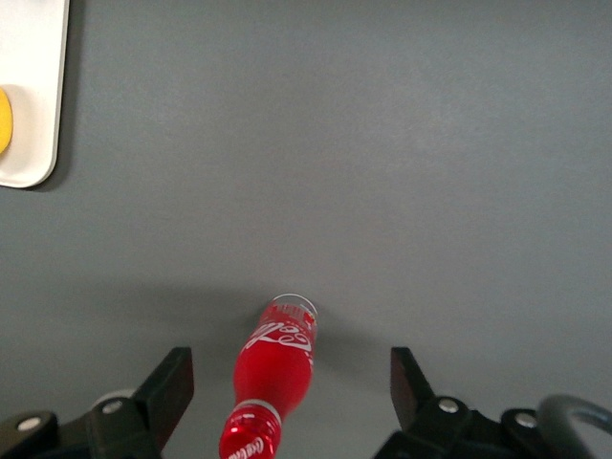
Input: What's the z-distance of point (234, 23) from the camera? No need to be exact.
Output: Roughly 330mm from the viewpoint.
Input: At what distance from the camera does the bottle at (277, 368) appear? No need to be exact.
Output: Somewhere near 205mm.
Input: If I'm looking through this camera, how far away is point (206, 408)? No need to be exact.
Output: Approximately 358mm.
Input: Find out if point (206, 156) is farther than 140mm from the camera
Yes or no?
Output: yes
